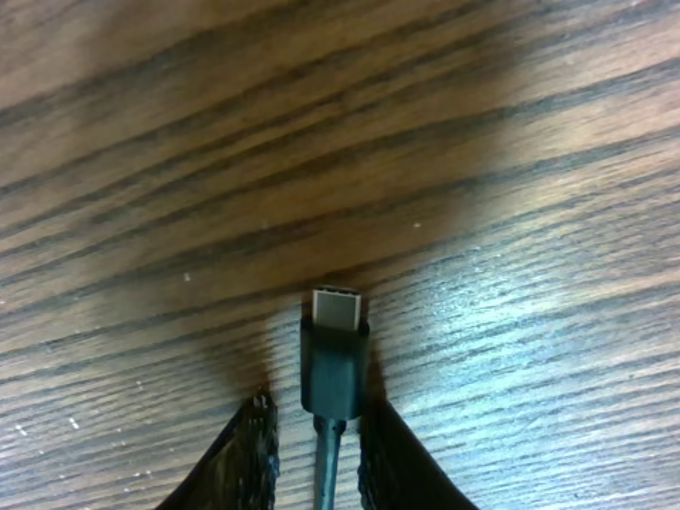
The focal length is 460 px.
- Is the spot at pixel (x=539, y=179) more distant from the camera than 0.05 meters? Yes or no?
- yes
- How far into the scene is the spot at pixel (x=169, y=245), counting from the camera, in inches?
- 3.1 inches
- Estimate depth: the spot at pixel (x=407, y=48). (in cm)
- 6.4 centimeters
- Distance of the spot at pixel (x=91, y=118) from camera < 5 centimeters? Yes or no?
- no
